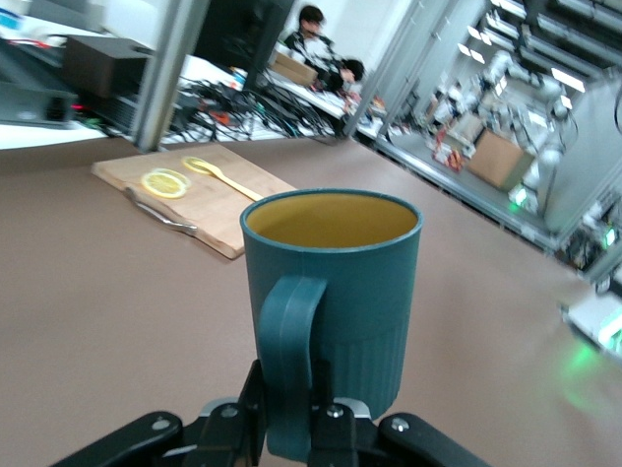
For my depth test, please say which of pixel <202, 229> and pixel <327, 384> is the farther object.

pixel <202, 229>

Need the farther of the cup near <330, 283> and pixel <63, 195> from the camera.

pixel <63, 195>

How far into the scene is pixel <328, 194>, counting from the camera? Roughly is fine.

around 186 millimeters

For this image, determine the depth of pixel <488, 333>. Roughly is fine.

around 675 millimeters

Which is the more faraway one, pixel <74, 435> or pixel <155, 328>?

pixel <155, 328>

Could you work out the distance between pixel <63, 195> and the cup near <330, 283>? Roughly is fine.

around 459 millimeters

